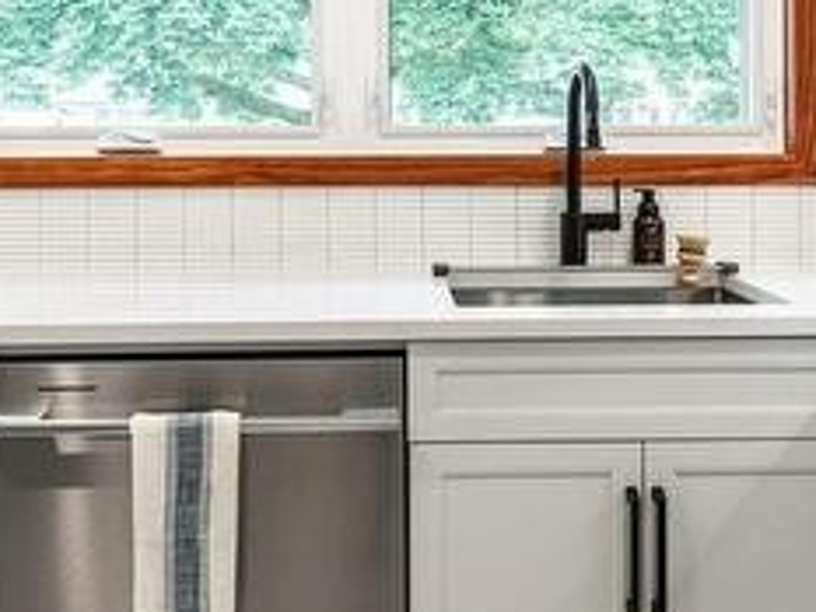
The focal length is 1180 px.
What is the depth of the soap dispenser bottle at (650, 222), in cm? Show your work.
Opposite edges: (648, 187), (648, 266)
Physical span: about 15.6 cm
Span in the image = 266 - 187 = 79 px
Depth = focal length * physical span / span in the image = 1180 * 15.6 / 79 = 233.0 cm
